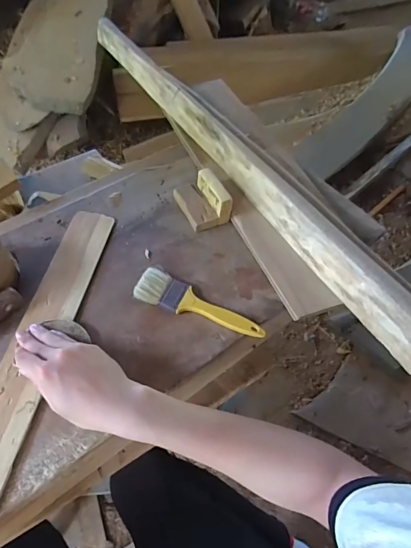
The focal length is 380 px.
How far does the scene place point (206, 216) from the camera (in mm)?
587

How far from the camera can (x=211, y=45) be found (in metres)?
2.190

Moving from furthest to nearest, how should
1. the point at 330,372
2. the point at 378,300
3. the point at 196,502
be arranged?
the point at 330,372 → the point at 196,502 → the point at 378,300

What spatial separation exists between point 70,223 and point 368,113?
5.206 feet

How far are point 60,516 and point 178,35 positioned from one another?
2281 mm

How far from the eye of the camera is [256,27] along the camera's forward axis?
255.9 centimetres

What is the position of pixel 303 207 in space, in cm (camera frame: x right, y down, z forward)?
(13.3, -8.9, 55.9)

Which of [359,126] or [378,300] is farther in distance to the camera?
[359,126]

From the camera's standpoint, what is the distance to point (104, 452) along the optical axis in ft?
1.572

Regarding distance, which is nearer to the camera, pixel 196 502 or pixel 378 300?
pixel 378 300

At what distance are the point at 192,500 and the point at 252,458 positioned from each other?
0.383m

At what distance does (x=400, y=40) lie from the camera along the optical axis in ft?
7.073

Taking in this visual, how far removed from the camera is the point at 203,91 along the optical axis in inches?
31.88

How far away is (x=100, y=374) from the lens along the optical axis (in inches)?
15.01

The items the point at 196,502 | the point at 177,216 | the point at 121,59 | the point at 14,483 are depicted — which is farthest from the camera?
the point at 121,59

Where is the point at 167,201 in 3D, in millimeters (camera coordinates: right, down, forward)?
(-63, -112, 624)

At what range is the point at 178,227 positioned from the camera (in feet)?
1.944

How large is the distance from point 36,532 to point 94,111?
1855 millimetres

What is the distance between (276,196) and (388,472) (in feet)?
3.163

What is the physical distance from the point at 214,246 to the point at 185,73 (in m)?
1.995

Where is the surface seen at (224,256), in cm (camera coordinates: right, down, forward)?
(2.6, -2.2, 56.8)

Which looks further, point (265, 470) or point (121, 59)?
point (121, 59)

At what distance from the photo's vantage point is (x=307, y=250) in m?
0.546
